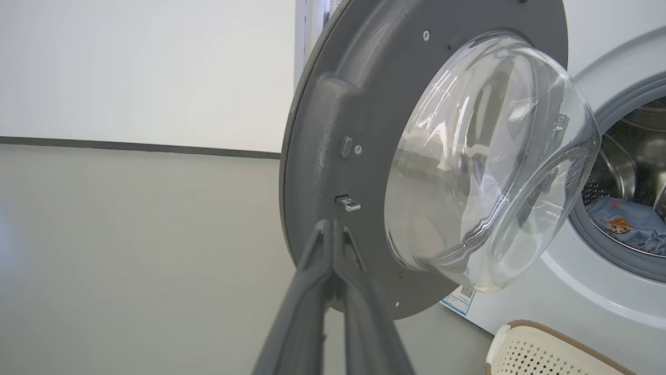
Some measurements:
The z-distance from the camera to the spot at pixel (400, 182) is 25.5cm.
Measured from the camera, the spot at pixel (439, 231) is 25.9cm away.
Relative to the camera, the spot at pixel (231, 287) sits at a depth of 72.2cm.
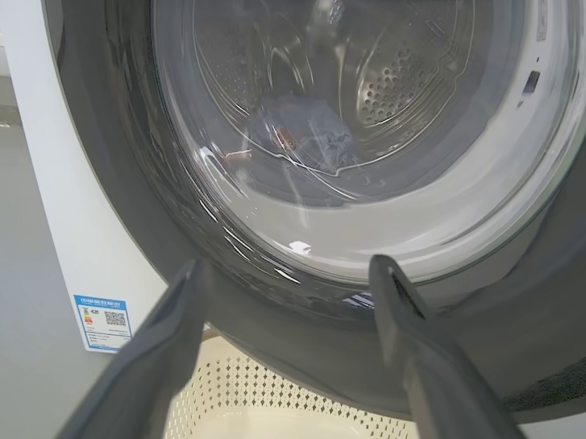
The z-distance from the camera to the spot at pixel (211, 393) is 51.1cm.
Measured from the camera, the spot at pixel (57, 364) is 56.2cm away.
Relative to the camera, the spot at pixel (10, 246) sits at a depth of 72.8cm.
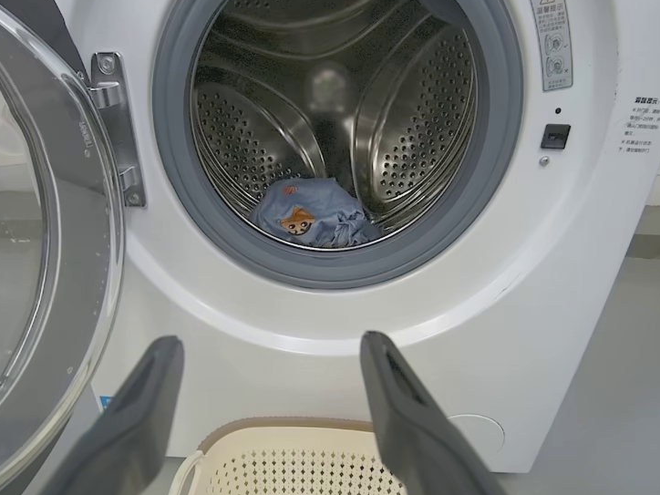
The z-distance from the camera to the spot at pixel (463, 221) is 44.1cm.
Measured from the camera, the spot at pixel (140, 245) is 43.9cm away.
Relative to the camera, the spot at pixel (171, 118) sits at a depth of 38.5cm.
